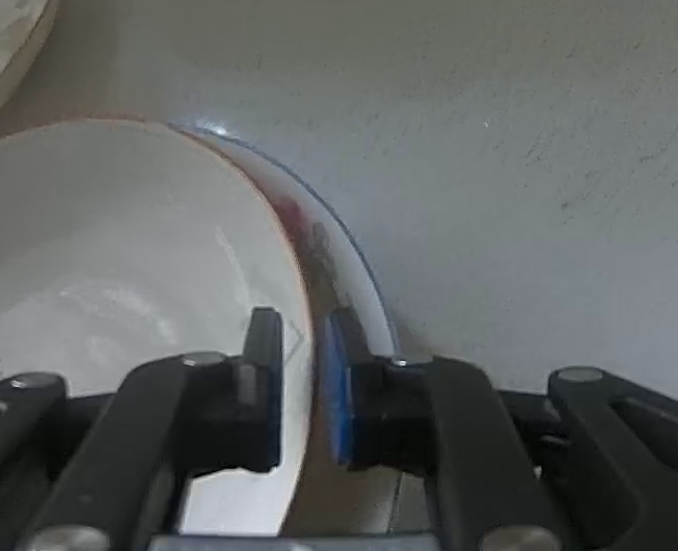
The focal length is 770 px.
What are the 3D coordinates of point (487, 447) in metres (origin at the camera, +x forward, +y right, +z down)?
(0.077, 0.015, 0.018)

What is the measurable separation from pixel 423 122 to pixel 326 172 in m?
0.036

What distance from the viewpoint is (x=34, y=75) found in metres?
0.316

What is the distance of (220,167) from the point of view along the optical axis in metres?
0.174

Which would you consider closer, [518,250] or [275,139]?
[518,250]

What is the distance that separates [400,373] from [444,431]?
0.020 meters

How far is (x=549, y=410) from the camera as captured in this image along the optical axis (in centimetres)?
9.1

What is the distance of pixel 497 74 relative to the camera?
250 mm

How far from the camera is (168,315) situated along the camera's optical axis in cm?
19.0

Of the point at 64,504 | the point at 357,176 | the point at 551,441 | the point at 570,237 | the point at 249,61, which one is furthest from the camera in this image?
the point at 249,61

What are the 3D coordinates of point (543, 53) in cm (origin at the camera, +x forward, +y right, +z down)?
(24.8, 7.1, -7.4)

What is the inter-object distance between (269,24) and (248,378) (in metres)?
0.217

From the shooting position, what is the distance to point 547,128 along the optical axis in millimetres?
237

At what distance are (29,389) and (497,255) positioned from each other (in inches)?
6.45

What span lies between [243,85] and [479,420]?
0.221m

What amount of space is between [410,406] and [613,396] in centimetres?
2.5

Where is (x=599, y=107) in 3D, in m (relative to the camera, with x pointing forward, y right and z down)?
(0.234, 0.085, -0.052)

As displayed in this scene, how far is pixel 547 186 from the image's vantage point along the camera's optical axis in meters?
0.229

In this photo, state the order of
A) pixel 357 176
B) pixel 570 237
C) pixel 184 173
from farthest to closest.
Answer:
1. pixel 357 176
2. pixel 570 237
3. pixel 184 173

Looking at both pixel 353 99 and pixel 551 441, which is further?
pixel 353 99

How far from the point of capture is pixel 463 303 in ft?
0.727

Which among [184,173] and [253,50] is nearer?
[184,173]

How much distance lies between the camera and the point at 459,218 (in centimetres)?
23.3
